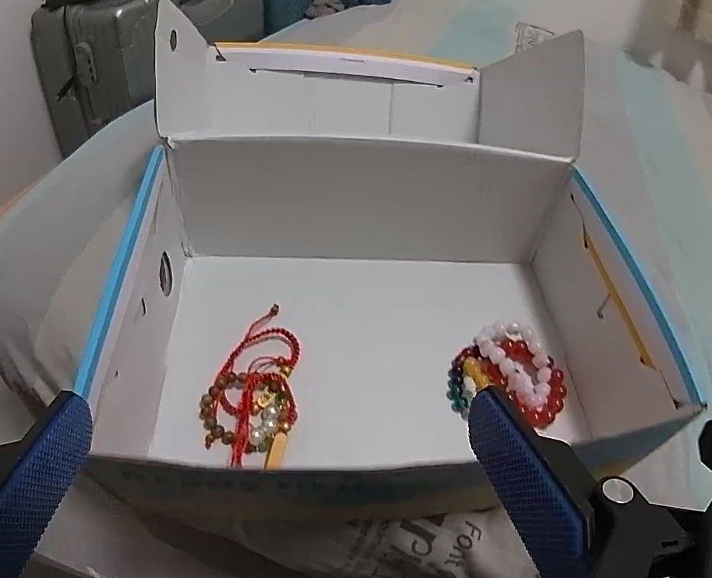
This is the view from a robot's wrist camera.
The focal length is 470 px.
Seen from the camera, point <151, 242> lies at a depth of 286 millimeters.
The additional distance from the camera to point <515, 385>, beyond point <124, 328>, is 93 millimeters.
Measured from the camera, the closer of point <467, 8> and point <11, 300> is point <11, 300>.
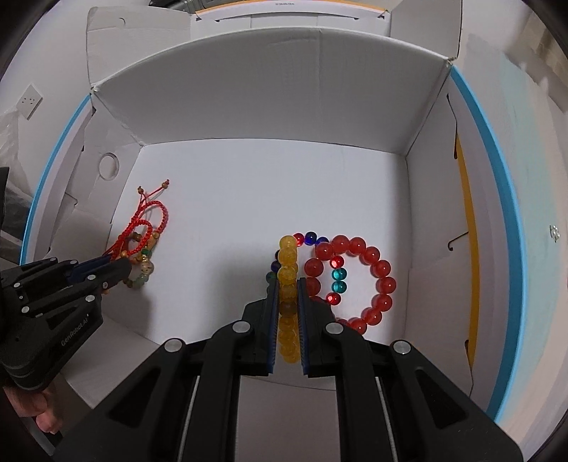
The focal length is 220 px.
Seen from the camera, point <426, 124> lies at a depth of 139 millimeters.
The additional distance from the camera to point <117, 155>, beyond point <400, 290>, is 37 millimeters.
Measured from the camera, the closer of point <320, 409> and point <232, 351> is point <232, 351>.
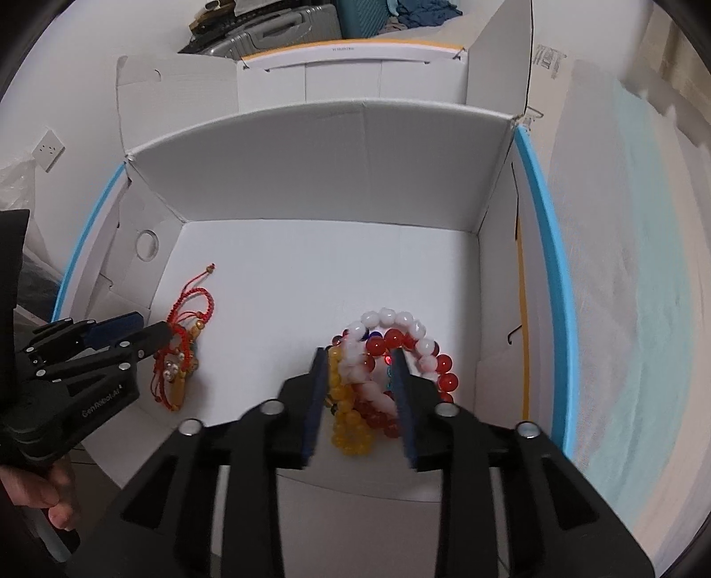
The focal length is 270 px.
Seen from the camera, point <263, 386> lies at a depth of 193 millimeters.
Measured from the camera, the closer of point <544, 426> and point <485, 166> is point <544, 426>.
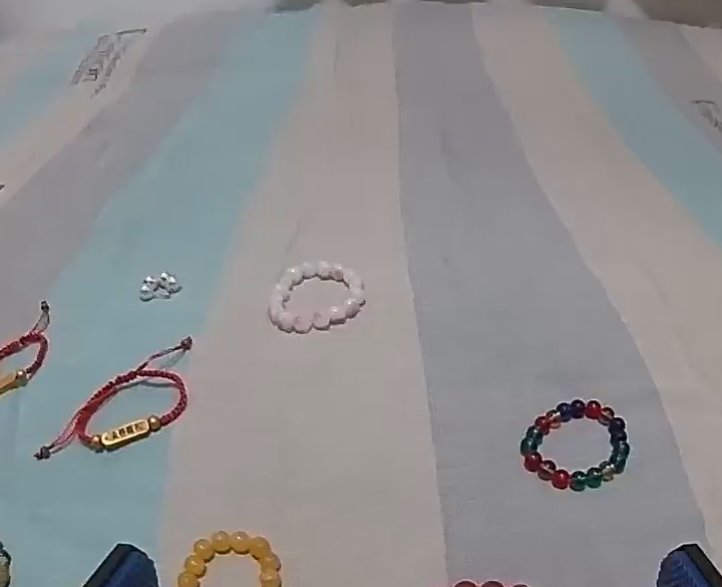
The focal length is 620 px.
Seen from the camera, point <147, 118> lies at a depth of 790 millimeters.
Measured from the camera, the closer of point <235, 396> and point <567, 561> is point <567, 561>.
